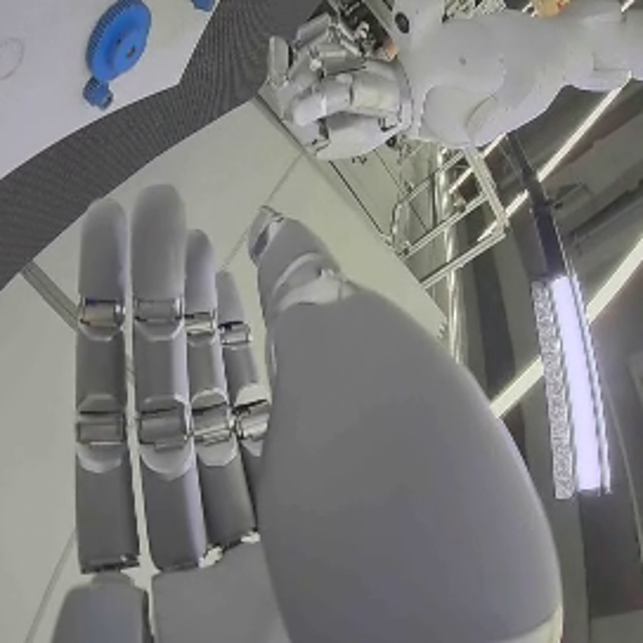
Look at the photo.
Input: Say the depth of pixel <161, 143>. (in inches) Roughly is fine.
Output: ~18 inches.
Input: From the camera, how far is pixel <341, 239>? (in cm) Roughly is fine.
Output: ~145 centimeters.
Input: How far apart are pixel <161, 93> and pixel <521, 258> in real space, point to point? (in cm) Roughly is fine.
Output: ~312 centimeters.
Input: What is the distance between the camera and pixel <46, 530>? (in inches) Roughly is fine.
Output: ~27 inches.
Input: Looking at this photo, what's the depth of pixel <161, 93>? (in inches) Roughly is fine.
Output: ~14 inches.
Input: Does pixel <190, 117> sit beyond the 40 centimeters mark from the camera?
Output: Yes.
